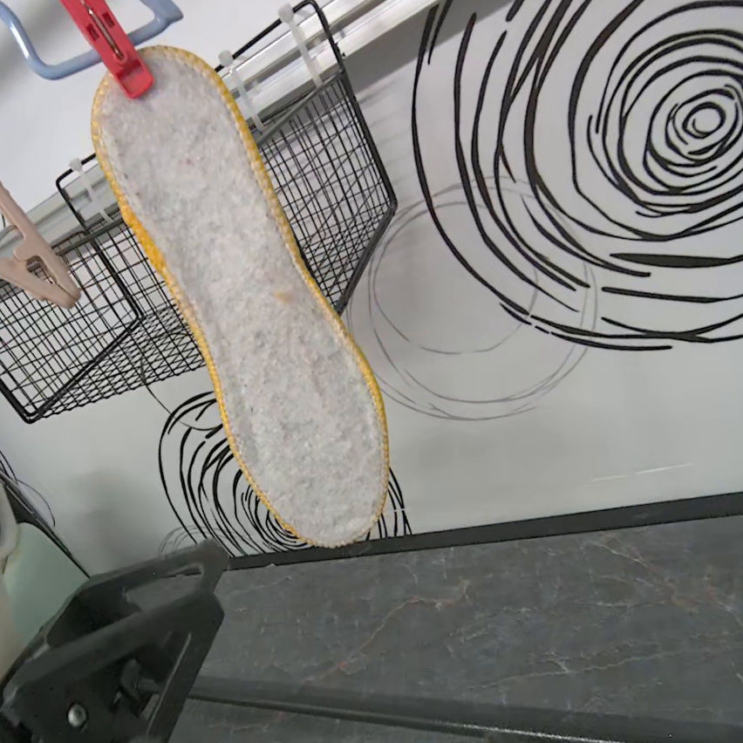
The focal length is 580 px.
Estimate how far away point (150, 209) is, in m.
0.242
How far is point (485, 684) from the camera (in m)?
0.421
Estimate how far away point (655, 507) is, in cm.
47.5
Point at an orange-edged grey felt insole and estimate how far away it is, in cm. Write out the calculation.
Location: (180, 160)
Opposite edges: (189, 324), (304, 267)
Size in pixels = √((304 − 189)² + (324 − 267)²) = 128 px
Actual size ≈ 5.6 cm
Distance = focal length × actual size ÷ size in pixels = 580 × 5.6 ÷ 128 = 25.4 cm
